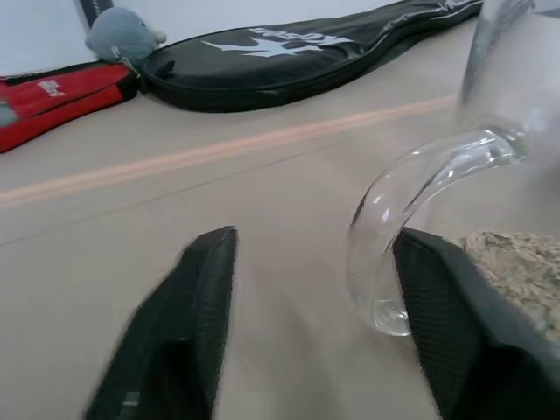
What width must the gripper clear to close on the small grey plush toy at [119, 38], in centimeters?
7.0
Checking: how far is the small grey plush toy at [119, 38] from my camera right now, in centimeters?
38.6
